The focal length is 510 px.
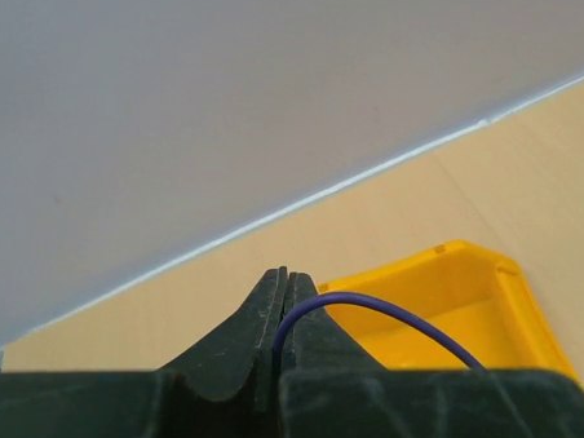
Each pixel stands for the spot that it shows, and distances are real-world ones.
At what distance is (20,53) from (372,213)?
32.4 cm

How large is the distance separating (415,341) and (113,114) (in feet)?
1.001

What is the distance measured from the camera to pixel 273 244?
51.6cm

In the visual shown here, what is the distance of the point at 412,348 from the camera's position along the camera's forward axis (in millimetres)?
393

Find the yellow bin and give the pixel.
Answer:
(499, 297)

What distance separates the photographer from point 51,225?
0.478 metres

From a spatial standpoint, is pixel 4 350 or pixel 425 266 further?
pixel 4 350

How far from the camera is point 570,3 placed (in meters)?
0.456

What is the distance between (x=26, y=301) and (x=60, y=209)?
13.6 centimetres

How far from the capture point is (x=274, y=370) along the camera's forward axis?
0.080 m

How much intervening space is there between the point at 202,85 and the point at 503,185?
0.938ft

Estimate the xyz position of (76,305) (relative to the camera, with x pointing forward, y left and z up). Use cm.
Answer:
(55.6, 23.4, -9.5)

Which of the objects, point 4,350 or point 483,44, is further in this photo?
point 4,350

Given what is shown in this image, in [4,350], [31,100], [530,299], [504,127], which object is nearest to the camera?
[530,299]

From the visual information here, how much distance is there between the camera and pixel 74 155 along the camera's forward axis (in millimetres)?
435

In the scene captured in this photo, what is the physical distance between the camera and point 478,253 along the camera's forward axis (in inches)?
14.00

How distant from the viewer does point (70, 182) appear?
0.452m

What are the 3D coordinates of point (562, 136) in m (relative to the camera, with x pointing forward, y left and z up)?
(0.477, -0.261, 0.080)
